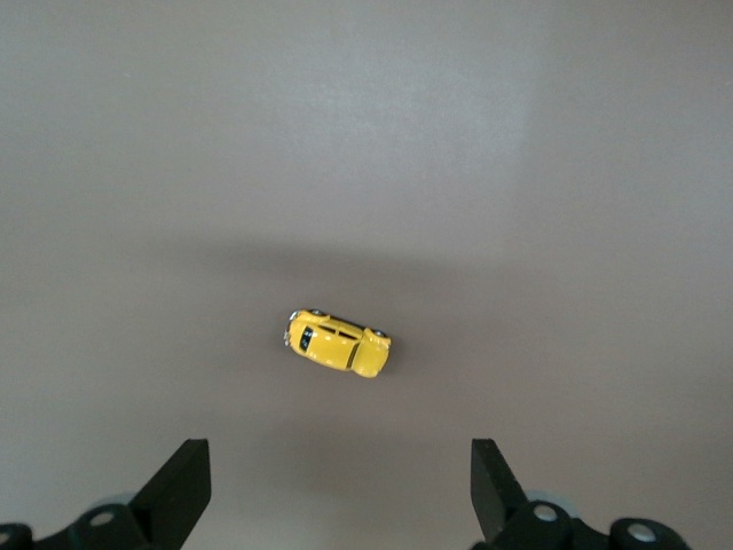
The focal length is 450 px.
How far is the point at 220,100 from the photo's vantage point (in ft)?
1.372

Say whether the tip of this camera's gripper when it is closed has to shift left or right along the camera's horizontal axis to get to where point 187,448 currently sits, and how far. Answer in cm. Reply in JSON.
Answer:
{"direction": "left", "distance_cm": 5.3}

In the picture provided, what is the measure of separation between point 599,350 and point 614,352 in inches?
0.67

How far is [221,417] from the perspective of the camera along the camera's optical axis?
0.498 metres

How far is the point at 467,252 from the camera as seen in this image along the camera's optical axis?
454 mm

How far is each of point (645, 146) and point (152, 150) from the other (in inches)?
18.90

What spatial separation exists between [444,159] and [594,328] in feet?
0.795

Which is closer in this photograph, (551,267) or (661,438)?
(551,267)

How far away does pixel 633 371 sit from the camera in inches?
19.16

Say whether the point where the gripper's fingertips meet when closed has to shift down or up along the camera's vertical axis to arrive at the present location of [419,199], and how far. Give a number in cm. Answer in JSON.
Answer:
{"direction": "up", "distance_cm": 14.2}

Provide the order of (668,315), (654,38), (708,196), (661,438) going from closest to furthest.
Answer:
(654,38), (708,196), (668,315), (661,438)

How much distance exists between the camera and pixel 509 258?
456mm

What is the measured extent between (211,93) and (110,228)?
171mm

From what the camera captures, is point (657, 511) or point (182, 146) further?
point (657, 511)

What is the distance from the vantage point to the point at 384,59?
0.410 m

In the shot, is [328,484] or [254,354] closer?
[254,354]

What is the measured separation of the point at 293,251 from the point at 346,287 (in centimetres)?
6.5

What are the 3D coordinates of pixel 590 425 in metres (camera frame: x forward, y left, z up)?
(0.502, -0.251, -0.166)

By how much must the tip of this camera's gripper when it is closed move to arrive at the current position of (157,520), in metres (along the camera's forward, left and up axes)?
(-0.049, 0.045, -0.001)

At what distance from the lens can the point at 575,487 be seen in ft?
1.711

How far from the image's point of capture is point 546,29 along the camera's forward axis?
1.326ft

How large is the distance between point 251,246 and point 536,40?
33.6 cm

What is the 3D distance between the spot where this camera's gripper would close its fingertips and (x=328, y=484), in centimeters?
39.8

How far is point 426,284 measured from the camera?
46.2cm

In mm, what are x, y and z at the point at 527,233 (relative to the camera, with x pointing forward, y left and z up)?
(450, -160, 48)

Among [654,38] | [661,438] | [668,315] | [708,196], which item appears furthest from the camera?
[661,438]

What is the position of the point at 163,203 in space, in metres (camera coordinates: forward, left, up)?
(0.441, 0.207, 0.077)
